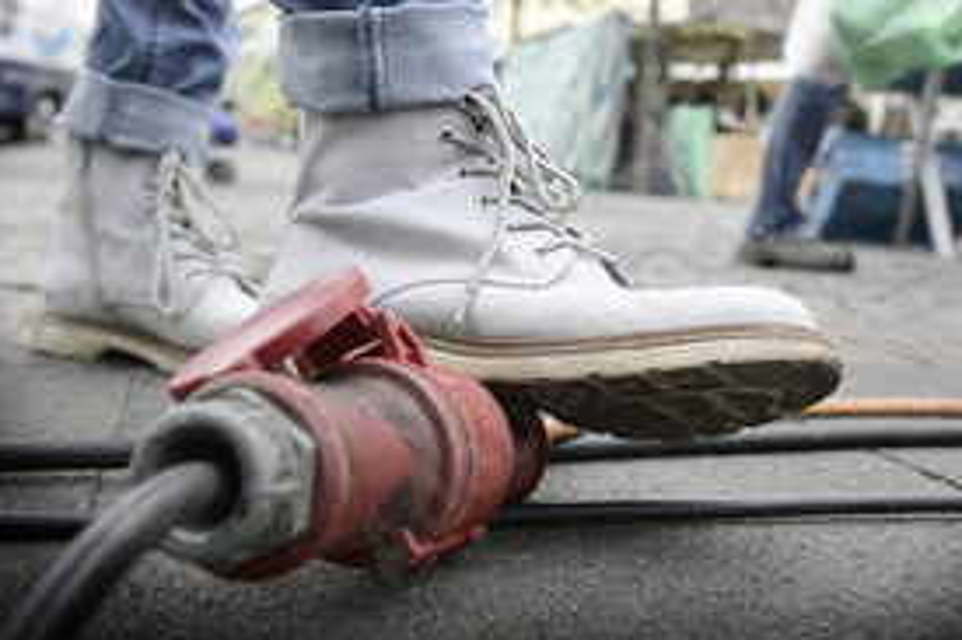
Measured from the camera, the farther of the red cable connector and point <407, 85> is point <407, 85>.
The camera is separated from the blue crate @ <879, 190> by 373.0cm.
From the viewpoint of this photo, point <232, 449> is 74.3cm away.
Point <323, 236> is at a depth of 105.7cm.
Seen from the camera, point <85, 575> lies at a depth of 70.3cm.
From the red cable connector @ <341, 442> to the blue crate @ <879, 190> it is 305.2cm.
